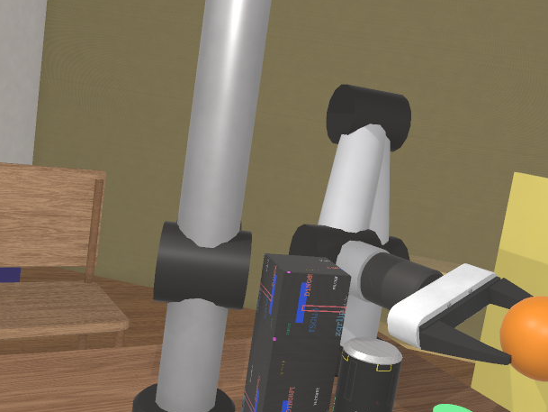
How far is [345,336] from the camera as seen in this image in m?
0.813

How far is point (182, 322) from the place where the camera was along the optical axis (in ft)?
1.885

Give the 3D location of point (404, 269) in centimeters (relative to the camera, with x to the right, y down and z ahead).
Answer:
(13.7, 6.6, 64.6)

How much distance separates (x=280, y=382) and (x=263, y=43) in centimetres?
29.9

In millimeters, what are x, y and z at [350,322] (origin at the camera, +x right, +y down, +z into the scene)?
(100, 151, 809)

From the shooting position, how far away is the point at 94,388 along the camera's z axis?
2.271ft

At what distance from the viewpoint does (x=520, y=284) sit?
108.1cm

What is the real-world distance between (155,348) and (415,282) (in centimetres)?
37.0

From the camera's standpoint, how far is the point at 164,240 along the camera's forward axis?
561 mm

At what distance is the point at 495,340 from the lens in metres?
1.123

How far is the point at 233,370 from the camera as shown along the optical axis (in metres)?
0.781

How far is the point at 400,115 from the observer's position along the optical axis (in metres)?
0.824

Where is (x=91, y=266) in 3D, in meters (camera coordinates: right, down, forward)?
(-0.625, 0.207, 2.196)

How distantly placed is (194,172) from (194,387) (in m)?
0.199

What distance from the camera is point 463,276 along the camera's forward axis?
0.635 m

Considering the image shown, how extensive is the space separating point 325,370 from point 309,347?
28mm

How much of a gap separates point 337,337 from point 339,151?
31.8 centimetres

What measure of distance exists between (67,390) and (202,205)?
277 millimetres
